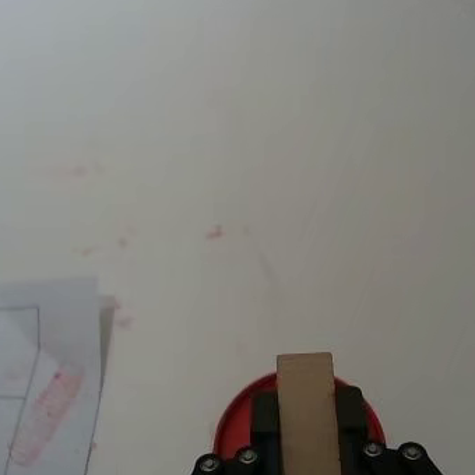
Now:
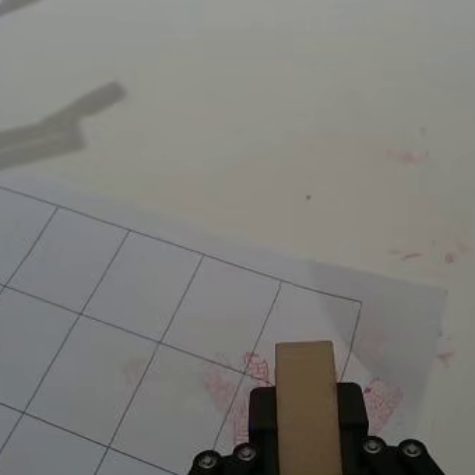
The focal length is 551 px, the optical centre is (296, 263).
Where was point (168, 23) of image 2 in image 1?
out of view
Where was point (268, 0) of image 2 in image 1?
out of view
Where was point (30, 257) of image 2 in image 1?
out of view
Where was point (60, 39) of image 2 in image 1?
out of view
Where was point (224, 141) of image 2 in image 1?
out of view
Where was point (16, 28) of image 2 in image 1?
out of view
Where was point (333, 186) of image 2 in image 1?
[14, 221]
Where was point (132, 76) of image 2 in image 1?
out of view
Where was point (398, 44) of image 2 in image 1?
[61, 92]
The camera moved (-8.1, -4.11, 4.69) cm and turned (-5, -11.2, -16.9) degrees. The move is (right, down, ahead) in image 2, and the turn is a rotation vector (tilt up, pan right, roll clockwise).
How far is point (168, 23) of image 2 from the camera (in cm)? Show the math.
In image 1: out of view, so can't triangulate
Estimated depth: about 25.7 cm
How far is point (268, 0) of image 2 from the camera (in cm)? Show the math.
In image 1: out of view, so can't triangulate
Estimated depth: about 26.2 cm
